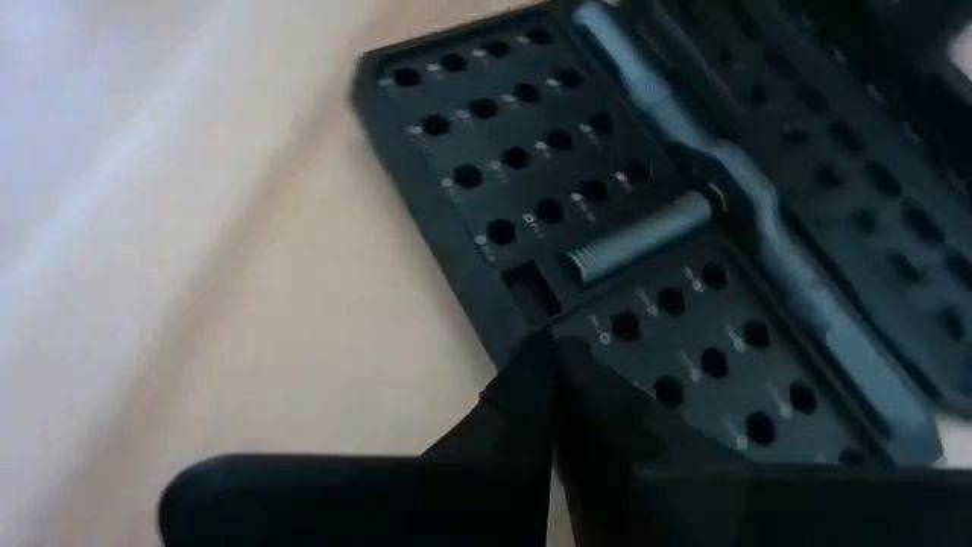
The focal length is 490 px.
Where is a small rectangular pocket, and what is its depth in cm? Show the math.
Position in the image: (532, 289)
Opposite edges: (515, 266), (547, 318)
Size in pixels = sqrt((547 - 515)**2 + (318 - 266)**2) = 61 px
Actual size ~ 1.5 cm
Depth = focal length * actual size / size in pixels = 490 * 1.5 / 61 = 12.0 cm
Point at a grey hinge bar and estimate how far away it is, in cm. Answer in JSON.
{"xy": [792, 272], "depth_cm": 12.7}
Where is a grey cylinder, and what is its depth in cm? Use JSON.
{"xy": [638, 234], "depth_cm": 12.6}
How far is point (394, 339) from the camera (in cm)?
11.9
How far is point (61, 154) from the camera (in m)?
0.12
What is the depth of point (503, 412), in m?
0.07
